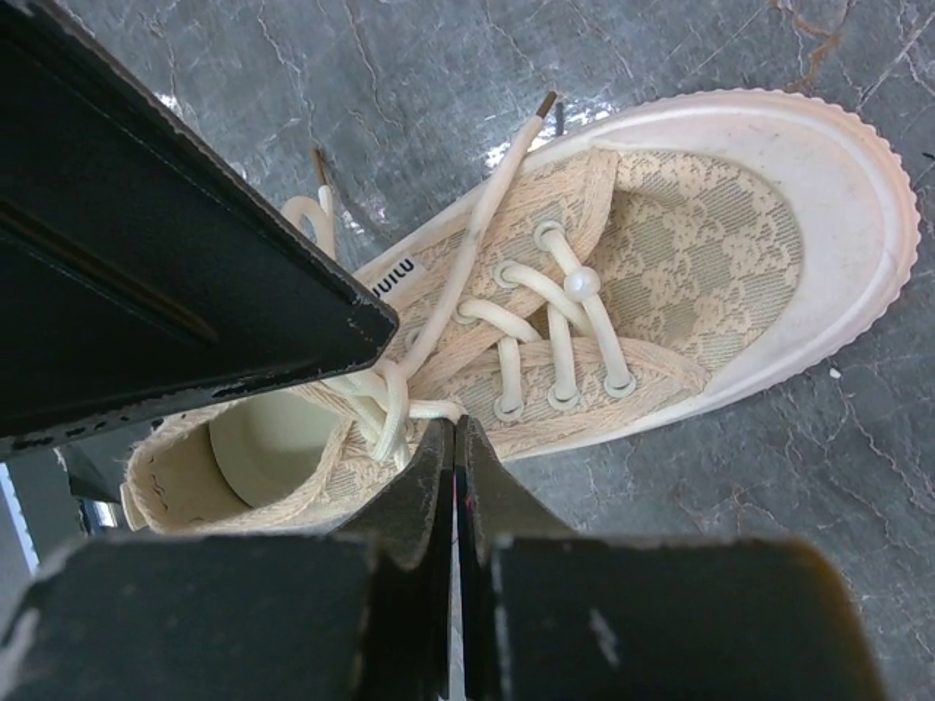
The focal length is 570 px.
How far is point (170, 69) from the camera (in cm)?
25.6
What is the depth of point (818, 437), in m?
0.191
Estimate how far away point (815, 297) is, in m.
0.141
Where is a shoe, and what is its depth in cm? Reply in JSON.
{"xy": [650, 269], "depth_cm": 16.9}
